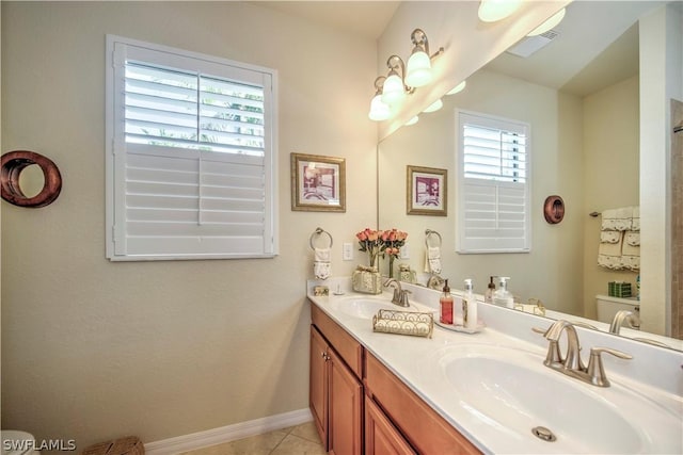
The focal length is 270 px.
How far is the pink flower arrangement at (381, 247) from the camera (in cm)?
188.8
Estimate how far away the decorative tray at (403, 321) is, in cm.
110.5
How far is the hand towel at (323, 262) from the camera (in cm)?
180.4
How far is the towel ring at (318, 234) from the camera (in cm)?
188.1
